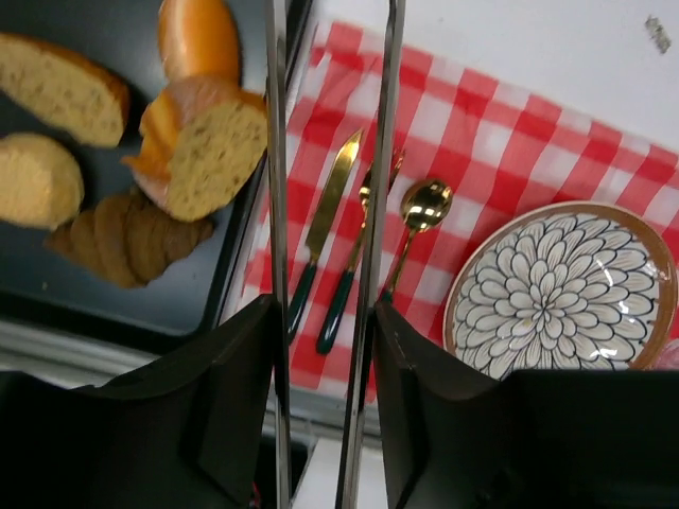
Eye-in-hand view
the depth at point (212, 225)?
It's about 13.1 inches away.
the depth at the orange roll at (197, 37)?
It's about 10.3 inches away.
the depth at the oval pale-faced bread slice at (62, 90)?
It's about 11.0 inches away.
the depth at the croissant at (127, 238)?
It's about 11.6 inches away.
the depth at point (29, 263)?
It's about 13.3 inches away.
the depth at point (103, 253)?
It's about 11.5 inches away.
